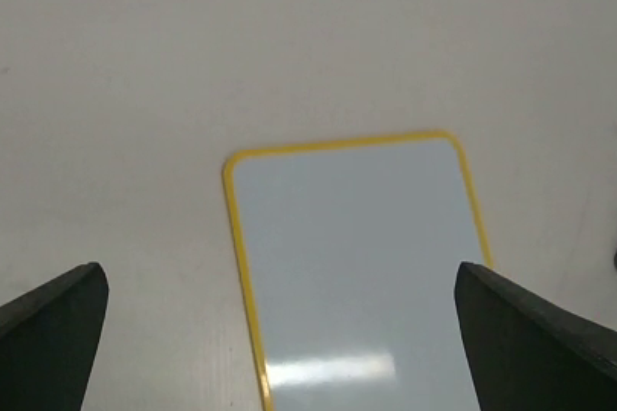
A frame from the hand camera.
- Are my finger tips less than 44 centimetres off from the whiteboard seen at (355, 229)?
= yep
